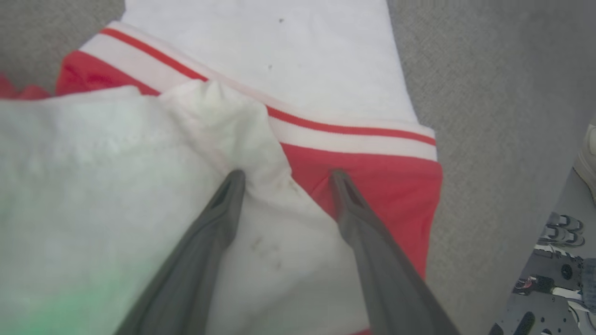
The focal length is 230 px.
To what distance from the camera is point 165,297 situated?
0.055m

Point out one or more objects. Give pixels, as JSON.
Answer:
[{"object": "shirt", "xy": [279, 56]}]

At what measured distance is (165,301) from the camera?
0.055m

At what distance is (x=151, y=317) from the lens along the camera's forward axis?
0.052 metres

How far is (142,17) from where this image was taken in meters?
0.098

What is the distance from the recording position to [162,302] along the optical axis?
54mm

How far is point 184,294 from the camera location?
5.8 cm

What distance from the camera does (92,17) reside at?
0.093m
